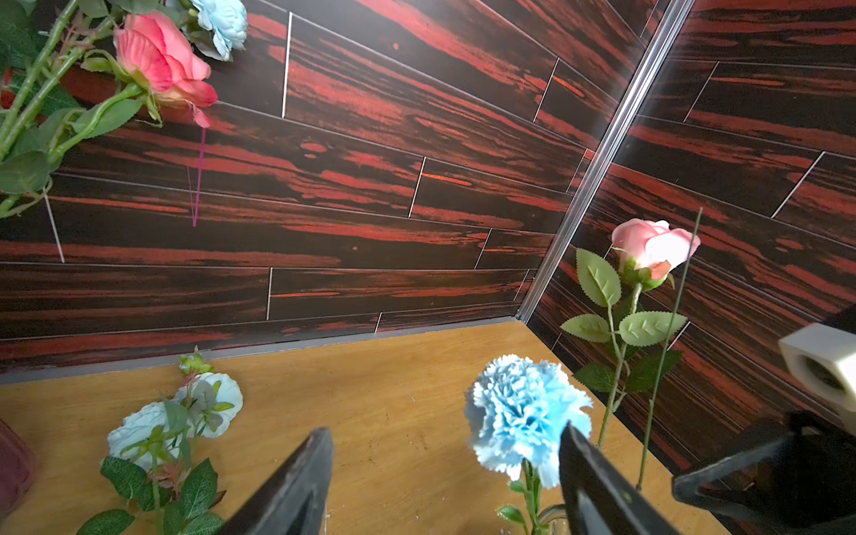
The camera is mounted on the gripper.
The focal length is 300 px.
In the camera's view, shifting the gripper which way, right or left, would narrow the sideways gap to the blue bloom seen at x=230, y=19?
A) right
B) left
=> B
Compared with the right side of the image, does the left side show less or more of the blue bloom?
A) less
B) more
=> B
